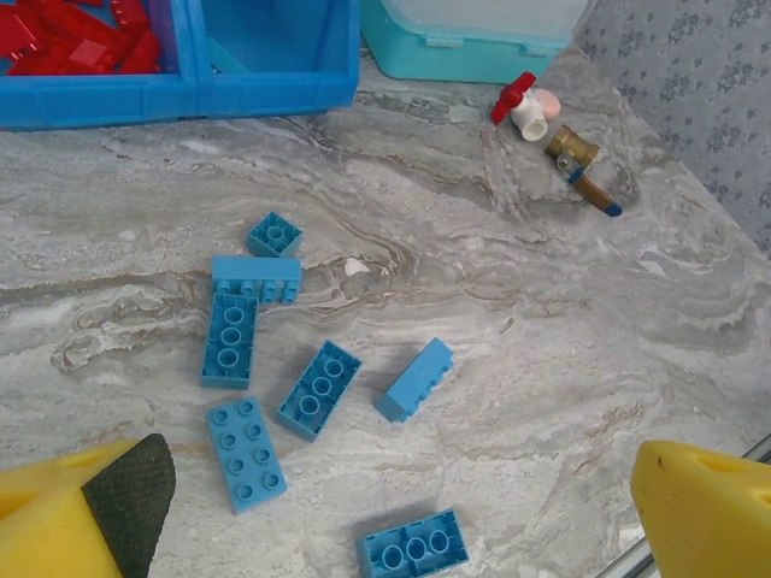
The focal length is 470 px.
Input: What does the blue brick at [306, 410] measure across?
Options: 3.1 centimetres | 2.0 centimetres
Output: 3.1 centimetres
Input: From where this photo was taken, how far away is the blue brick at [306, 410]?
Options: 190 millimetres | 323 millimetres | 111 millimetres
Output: 323 millimetres
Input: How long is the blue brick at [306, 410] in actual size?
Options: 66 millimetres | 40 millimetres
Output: 66 millimetres
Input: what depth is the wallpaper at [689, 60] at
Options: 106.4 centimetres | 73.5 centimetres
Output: 73.5 centimetres
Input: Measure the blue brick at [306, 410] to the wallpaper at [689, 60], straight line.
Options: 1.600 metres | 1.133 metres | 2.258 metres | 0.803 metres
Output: 0.803 metres
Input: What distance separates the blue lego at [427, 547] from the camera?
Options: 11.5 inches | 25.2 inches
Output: 11.5 inches
